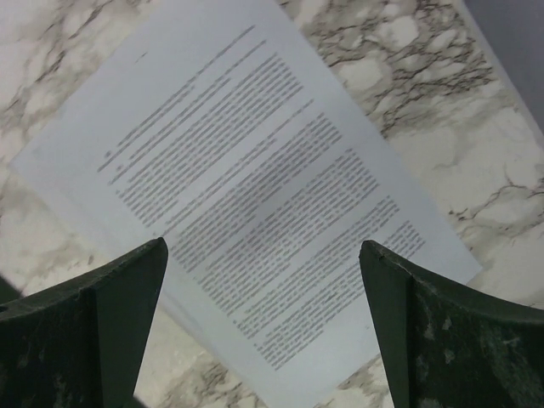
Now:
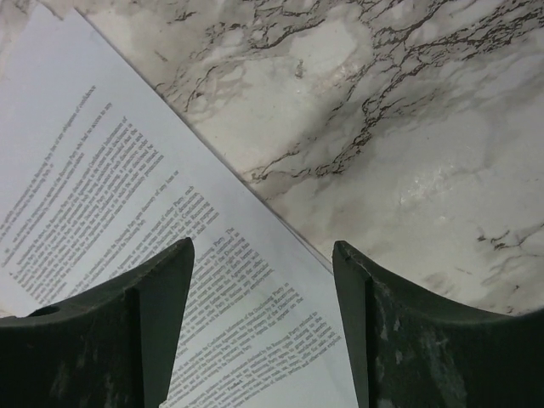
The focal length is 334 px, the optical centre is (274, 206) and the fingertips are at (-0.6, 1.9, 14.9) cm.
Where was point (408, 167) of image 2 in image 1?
[409, 160]
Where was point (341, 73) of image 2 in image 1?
[371, 92]
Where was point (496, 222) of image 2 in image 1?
[460, 201]
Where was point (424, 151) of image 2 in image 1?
[419, 150]
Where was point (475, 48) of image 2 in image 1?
[451, 90]
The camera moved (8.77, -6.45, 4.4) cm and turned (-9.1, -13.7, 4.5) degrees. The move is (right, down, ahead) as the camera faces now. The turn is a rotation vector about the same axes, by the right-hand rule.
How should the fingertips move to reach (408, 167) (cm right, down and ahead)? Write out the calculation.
In image 1: (409, 160)
Lens distortion: small
With the camera's turn undone = (409, 160) rotated by (9.1, 13.7, -4.5) degrees = (515, 77)
Disparity in x = 515 - 408 = 107 px
Pixels from centre = 515 - 274 = 241 px
Depth = (focal length * move right - pixels from centre * move ahead) / disparity = (334 * 8.77 - 241 * 4.4) / 107 = (2929.18 - 1060.4) / 107 = 1868.78 / 107 = 17.5 cm
Right of the camera = (x - centre x) * depth / focal length = (408 - 274) * 17.5 / 334 = 7.0 cm
Down from the camera = (y - centre y) * depth / focal length = (167 - 206) * 17.5 / 334 = -2.0 cm
Offset = (right, down, depth) - fingertips = (7.0, -2.0, 17.5) - (-0.6, 1.9, 14.9) = (7.6, -3.9, 2.6) cm
Between the fingers? no
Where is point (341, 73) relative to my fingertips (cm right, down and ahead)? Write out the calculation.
In image 1: (371, 92)
Lens distortion: small
With the camera's turn undone = (371, 92) rotated by (9.1, 13.7, -4.5) degrees = (464, -1)
Disparity in x = 464 - 341 = 123 px
Pixels from centre = 464 - 274 = 190 px
Depth = (focal length * move right - pixels from centre * move ahead) / disparity = (334 * 8.77 - 190 * 4.4) / 123 = (2929.18 - 836) / 123 = 2093.18 / 123 = 17.0 cm
Right of the camera = (x - centre x) * depth / focal length = (341 - 274) * 17.0 / 334 = 3.4 cm
Down from the camera = (y - centre y) * depth / focal length = (73 - 206) * 17.0 / 334 = -6.8 cm
Offset = (right, down, depth) - fingertips = (3.4, -6.8, 17.0) - (-0.6, 1.9, 14.9) = (4.0, -8.7, 2.1) cm
Between the fingers? no
